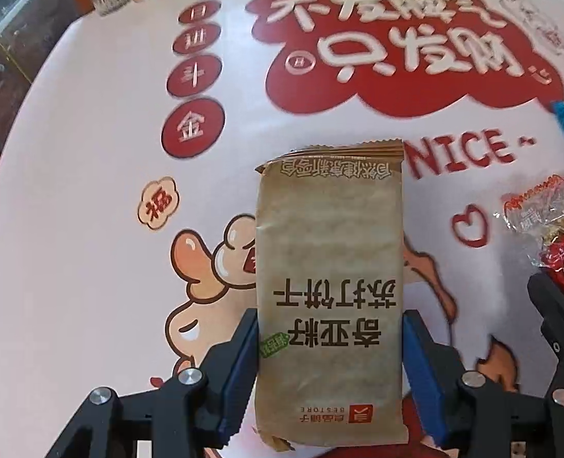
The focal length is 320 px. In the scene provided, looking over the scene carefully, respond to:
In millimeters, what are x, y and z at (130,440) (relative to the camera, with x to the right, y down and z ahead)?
(-45, 58, 67)

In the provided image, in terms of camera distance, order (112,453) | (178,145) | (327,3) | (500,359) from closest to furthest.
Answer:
(112,453), (500,359), (178,145), (327,3)

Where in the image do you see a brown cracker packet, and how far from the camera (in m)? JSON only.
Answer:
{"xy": [330, 301], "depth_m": 0.109}

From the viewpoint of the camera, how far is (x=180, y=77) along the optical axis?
10.50 inches

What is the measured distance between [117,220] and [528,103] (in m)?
0.364

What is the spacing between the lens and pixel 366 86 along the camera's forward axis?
231 mm

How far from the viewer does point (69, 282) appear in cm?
20.7

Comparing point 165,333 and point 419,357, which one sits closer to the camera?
point 419,357

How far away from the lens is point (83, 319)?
0.195m

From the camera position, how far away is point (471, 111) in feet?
0.691

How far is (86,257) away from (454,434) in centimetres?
25.0

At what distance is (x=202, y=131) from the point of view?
235mm

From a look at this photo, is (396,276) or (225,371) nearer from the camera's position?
(225,371)

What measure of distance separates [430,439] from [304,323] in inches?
4.63

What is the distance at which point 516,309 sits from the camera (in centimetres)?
15.4

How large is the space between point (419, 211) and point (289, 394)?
13.7 cm

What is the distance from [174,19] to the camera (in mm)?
319

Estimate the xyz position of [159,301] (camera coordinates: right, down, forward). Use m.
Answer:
(-0.080, 0.046, 0.191)
